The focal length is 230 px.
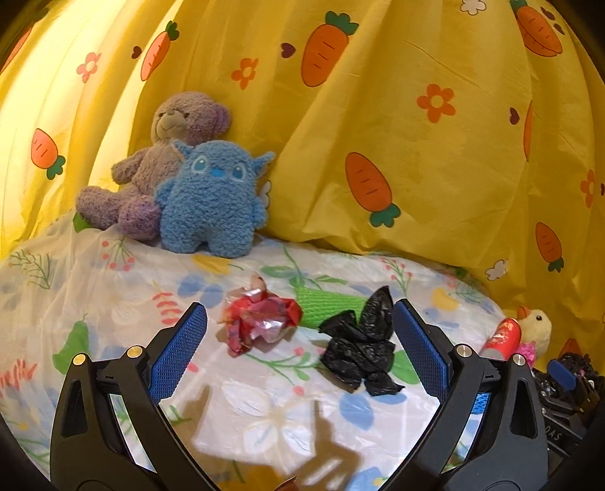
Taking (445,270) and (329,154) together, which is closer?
(329,154)

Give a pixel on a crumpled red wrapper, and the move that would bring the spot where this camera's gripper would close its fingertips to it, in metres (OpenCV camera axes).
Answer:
(259, 321), offset (-0.039, 0.045, 0.086)

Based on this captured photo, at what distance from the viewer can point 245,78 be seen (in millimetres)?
429

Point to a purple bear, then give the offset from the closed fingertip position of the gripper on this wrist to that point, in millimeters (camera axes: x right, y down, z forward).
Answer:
(166, 159), offset (-282, -208, 279)

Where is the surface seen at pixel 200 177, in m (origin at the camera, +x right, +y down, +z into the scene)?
(-0.157, -0.101, 0.334)

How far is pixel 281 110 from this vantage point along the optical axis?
38.0 cm

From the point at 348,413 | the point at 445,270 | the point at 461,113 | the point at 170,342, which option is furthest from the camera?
the point at 445,270

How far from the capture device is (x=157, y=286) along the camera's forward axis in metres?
0.268

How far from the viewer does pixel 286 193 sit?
389mm

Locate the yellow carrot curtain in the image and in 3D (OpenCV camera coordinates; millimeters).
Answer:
(416, 151), at (224, -172, 378)

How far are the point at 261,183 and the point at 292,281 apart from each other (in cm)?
19.7

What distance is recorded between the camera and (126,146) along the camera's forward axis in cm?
43.7

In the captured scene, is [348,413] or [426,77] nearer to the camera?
[348,413]

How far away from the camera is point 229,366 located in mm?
203

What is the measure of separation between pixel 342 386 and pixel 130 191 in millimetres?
527

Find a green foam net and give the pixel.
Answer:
(327, 303)

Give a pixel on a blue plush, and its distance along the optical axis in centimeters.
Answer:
[213,197], 33.9 centimeters

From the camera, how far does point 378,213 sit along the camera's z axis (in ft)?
1.514

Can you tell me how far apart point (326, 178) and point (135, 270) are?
1.117 feet

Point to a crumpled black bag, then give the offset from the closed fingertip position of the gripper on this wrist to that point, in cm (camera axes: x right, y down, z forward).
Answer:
(361, 345), offset (6.5, 7.5, 8.8)

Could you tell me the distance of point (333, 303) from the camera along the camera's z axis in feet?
0.955

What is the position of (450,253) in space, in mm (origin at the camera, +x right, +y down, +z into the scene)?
(313, 27, 405)

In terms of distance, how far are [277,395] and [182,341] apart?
5.96 inches
